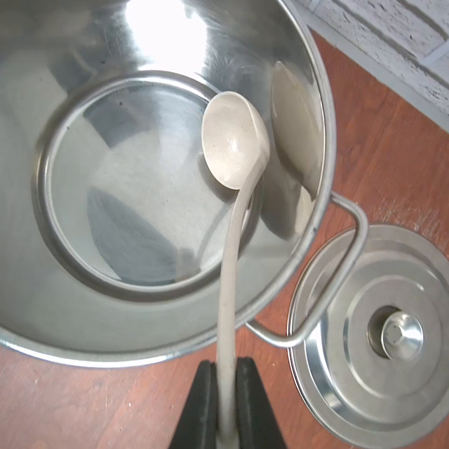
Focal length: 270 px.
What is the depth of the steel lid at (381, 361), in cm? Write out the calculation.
True span ≈ 26.1 cm
Edges: (334, 434), (447, 261)
Span in pixels = √((447 - 334)² + (434 - 261)²) = 207 px
Distance from the camera = focal length · true span / span in pixels = 270 · 26.1 / 207 = 34.0 cm
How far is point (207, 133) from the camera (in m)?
0.279
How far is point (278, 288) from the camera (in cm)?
16.5
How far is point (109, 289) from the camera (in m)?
0.295
